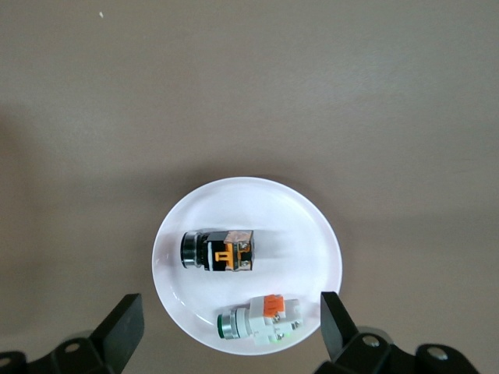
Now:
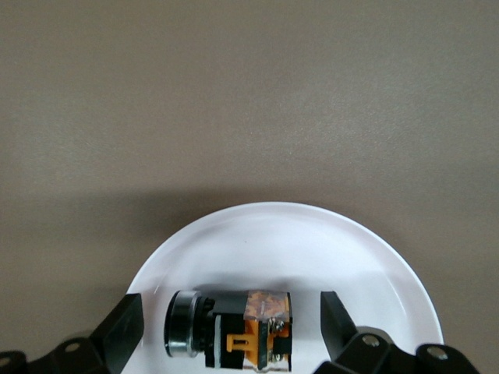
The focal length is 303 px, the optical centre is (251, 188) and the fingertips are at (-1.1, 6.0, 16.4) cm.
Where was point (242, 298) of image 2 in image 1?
[224, 233]
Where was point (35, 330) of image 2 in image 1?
[101, 262]
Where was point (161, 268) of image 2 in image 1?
[175, 220]
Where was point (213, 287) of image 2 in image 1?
[208, 229]
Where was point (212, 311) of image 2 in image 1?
[206, 240]
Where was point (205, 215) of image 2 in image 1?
[200, 186]
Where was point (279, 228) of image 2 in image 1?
[245, 192]
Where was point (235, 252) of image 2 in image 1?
[220, 208]
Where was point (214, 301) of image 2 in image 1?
[207, 236]
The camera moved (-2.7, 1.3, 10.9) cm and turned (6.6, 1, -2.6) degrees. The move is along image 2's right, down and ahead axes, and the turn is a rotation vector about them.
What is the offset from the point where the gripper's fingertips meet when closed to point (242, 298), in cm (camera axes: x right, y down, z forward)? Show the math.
Match in image 1: (224, 233)
Lens distortion: small
Corrected for the turn = (224, 233) rotated by (-6.6, -1, 2.6) degrees = (215, 268)
Shift in y = 268 - 298 = -30 px
Pixels from centre = 268 - 188 = 80 px
Depth = (focal length * move down - pixels from centre * move ahead) / shift = (303 * 1.3 - 80 * 10.9) / (-30) = (393.9 - 872) / (-30) = -478.1 / (-30) = 15.9 cm
Right of the camera = (x - centre x) * depth / focal length = (242 - 251) * 15.9 / 303 = -0.5 cm
Down from the camera = (y - centre y) * depth / focal length = (298 - 188) * 15.9 / 303 = 5.8 cm
Offset = (right, down, depth) - fingertips = (-0.5, 5.8, 15.9) - (-1.1, 6.0, 16.4) = (0.6, -0.2, -0.5) cm
Would closing now pinch that exact spot? yes
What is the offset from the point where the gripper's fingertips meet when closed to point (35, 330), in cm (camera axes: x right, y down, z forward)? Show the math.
Match in image 1: (101, 262)
Lens distortion: small
Corrected for the turn = (101, 262) rotated by (-6.6, -1, 2.6) degrees = (85, 294)
Shift in x = 85 - 35 = 50 px
Pixels from centre = 85 - 251 = -166 px
Depth = (focal length * move right - pixels from centre * move ahead) / shift = (303 * (-2.7) - (-166) * 10.9) / 50 = (-818.1 - (-1809.4)) / 50 = 991.3 / 50 = 19.8 cm
Right of the camera ~ -14.3 cm
Down from the camera ~ 9.4 cm
Offset = (right, down, depth) - fingertips = (-14.3, 9.4, 19.8) - (-1.1, 6.0, 16.4) = (-13.2, 3.4, 3.4) cm
Would closing now pinch that exact spot? no
